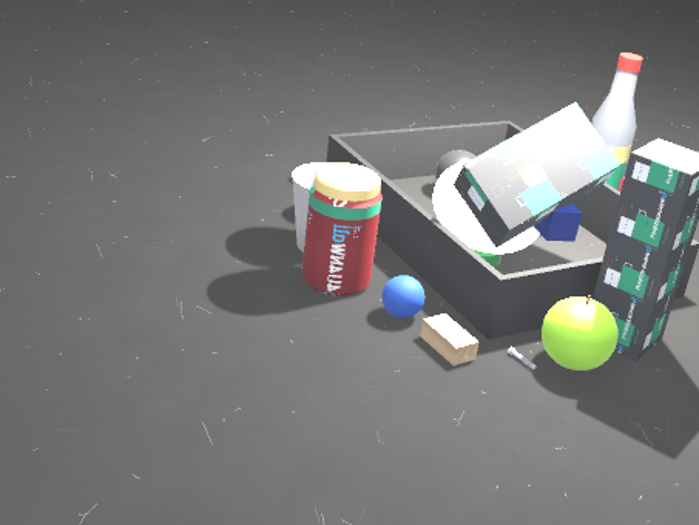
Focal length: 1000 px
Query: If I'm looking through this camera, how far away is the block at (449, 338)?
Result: 103.2 cm
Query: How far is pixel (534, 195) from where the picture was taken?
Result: 113.1 cm
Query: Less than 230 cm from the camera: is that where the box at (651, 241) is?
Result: Yep
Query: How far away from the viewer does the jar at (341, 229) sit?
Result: 108.1 cm
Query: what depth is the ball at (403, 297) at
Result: 107.1 cm
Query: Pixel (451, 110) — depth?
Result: 171.4 cm
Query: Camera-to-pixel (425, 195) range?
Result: 138.6 cm
